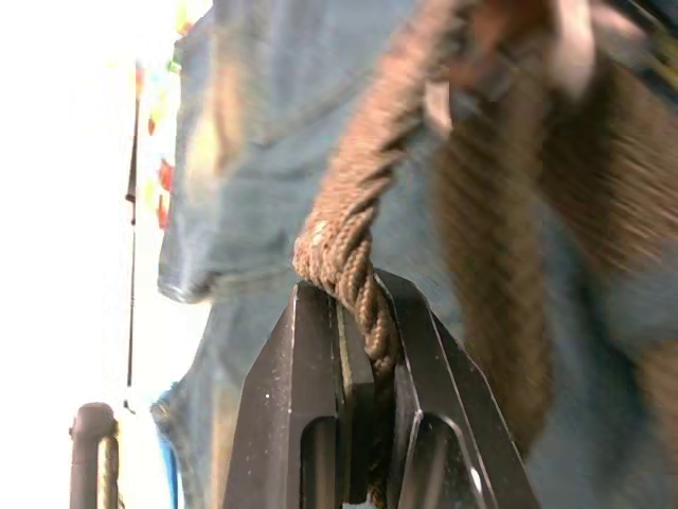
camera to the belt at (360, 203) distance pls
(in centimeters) 7 cm
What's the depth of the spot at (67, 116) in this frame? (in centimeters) 58 cm
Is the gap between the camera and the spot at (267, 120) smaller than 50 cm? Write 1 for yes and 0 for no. 1
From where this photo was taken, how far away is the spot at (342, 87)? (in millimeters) 219 mm
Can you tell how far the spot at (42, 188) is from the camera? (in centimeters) 55 cm
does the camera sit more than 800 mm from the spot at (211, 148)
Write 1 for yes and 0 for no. 0
